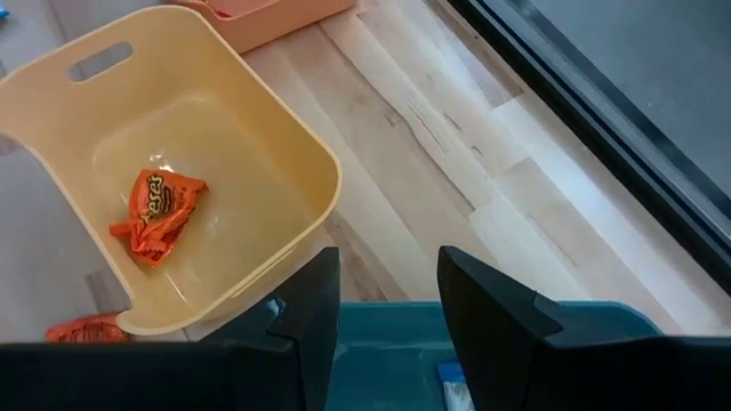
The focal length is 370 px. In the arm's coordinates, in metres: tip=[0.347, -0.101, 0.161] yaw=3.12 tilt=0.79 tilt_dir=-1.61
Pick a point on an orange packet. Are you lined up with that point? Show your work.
Orange packet: at (163, 198)
Where the gripper would land if lowered straight down: (380, 313)
Error right in the image ~ -0.152 m
Error up in the image ~ 0.085 m
Image right, in the arm's axes = (cos(yaw), sin(yaw)) = (cos(3.12), sin(3.12)) = (-1.000, 0.022)
Image up, in the arm's axes = (-sin(yaw), cos(yaw)) = (-0.022, -1.000)
Move = error right * image right + error up * image up = -0.152 * (-1.000, 0.022) + 0.085 * (-0.022, -1.000) = (0.150, -0.088) m
Goal = tip + move = (0.347, -0.101) + (0.150, -0.088) = (0.497, -0.189) m
Distance to move = sqrt(0.150**2 + (-0.088)**2) = 0.174 m
Lined up (within 0.02 m)? 0.174 >= 0.02, so no
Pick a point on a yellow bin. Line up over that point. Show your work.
Yellow bin: at (178, 112)
Where the gripper would land if lowered straight down: (380, 313)
Error right in the image ~ -0.166 m
Error up in the image ~ 0.172 m
Image right, in the arm's axes = (cos(yaw), sin(yaw)) = (cos(3.12), sin(3.12)) = (-1.000, 0.022)
Image up, in the arm's axes = (-sin(yaw), cos(yaw)) = (-0.022, -1.000)
Move = error right * image right + error up * image up = -0.166 * (-1.000, 0.022) + 0.172 * (-0.022, -1.000) = (0.162, -0.176) m
Goal = tip + move = (0.347, -0.101) + (0.162, -0.176) = (0.509, -0.277) m
Distance to move = sqrt(0.162**2 + (-0.176)**2) = 0.239 m
Lined up already (within 0.02 m)? 0.239 >= 0.02, so no
